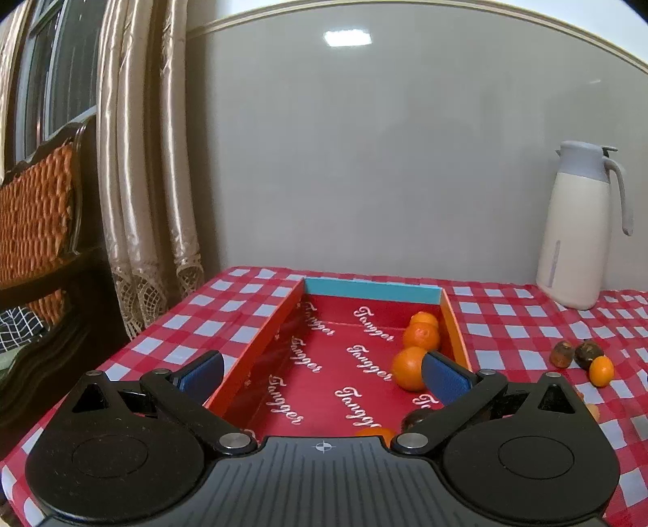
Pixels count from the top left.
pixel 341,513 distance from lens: 0.04 m.
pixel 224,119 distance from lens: 0.53 m.
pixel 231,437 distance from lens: 0.06 m.
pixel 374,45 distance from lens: 0.42 m.
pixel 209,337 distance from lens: 0.34 m.
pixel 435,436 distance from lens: 0.06 m.
